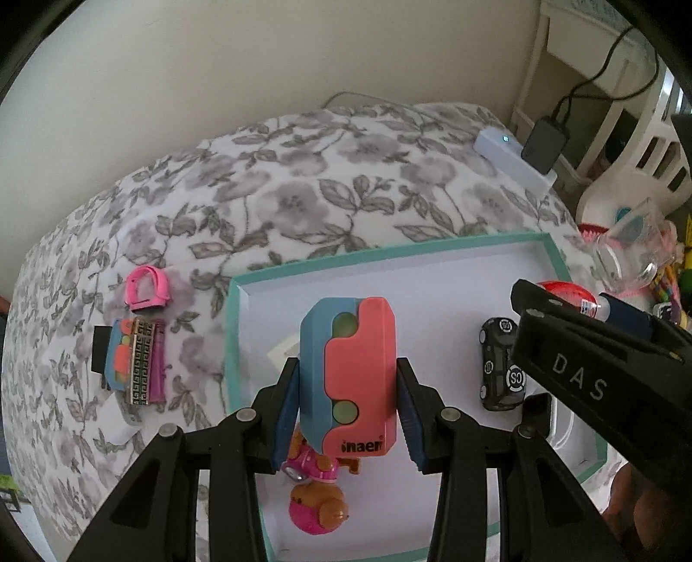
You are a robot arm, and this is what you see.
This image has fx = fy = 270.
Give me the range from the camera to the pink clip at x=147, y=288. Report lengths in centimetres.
22.9 centimetres
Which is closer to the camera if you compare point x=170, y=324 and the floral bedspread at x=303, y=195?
point x=170, y=324
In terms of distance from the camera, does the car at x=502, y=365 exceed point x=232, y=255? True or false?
false
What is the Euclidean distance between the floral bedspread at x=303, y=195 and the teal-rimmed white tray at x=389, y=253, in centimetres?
12.4 centimetres
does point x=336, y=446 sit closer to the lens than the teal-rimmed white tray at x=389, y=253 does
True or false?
true
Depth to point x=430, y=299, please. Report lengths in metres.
0.211 metres
